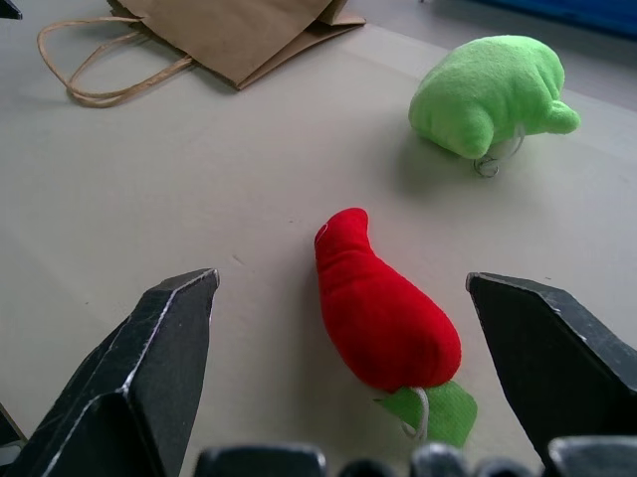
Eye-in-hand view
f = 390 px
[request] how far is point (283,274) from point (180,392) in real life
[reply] ~0.126 m
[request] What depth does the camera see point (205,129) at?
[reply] ~0.275 m
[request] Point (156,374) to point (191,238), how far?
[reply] ~0.161 m
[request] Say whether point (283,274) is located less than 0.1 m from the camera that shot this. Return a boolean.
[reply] false
